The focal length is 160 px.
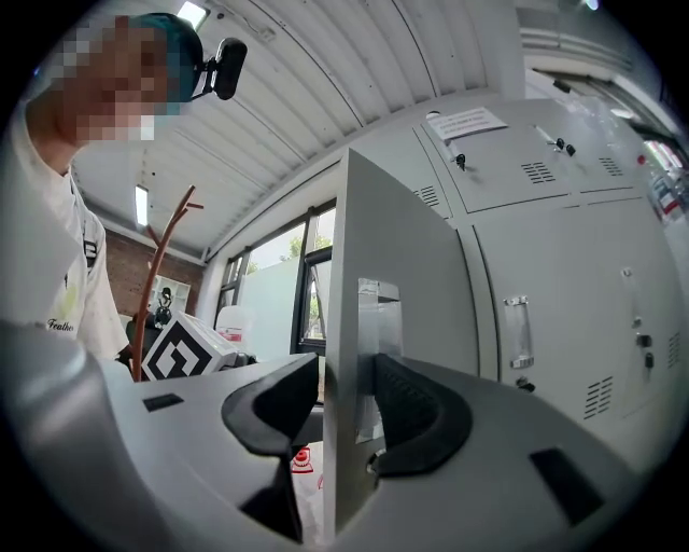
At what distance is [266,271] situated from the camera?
216.1 cm

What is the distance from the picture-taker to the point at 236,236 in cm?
252.7

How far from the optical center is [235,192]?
1.904 m

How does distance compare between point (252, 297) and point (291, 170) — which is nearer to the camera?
point (291, 170)

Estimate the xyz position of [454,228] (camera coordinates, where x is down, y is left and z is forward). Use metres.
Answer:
(-0.090, -0.211, 0.276)

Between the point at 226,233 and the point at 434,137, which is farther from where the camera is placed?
the point at 226,233

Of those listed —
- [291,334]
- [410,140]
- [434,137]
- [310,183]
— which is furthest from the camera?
[310,183]

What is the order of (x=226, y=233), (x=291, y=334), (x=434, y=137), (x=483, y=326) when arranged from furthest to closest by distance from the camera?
(x=226, y=233), (x=291, y=334), (x=434, y=137), (x=483, y=326)

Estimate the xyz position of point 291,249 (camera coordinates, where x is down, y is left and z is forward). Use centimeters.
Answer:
(-31.2, 70.6, 200.1)

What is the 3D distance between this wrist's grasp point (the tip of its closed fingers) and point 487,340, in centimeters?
24.7

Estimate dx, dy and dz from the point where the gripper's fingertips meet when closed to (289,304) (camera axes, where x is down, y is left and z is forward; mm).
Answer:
(273, 607, 1560)

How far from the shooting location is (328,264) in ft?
5.161

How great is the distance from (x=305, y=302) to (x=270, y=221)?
1373mm

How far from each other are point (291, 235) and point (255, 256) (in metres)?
0.970

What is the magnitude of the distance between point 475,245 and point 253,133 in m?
2.033

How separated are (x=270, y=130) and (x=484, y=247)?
1.952 metres

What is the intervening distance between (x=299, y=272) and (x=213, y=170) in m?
1.771

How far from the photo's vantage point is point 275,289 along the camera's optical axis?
6.224 feet

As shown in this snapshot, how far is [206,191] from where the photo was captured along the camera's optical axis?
5.828ft

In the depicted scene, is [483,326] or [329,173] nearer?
[483,326]

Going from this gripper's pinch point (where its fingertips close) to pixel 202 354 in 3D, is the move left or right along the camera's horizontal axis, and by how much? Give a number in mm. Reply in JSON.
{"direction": "left", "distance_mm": 106}

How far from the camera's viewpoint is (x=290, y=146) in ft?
4.588

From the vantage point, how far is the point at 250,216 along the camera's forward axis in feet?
7.003

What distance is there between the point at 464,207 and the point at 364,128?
5.014ft

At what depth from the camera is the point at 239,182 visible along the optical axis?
176.4 cm

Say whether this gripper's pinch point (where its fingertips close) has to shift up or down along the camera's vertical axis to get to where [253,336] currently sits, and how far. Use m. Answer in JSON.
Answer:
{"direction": "down", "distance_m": 0.769}

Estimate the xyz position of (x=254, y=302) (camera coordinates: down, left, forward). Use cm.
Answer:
(40.1, 129.9, 210.2)
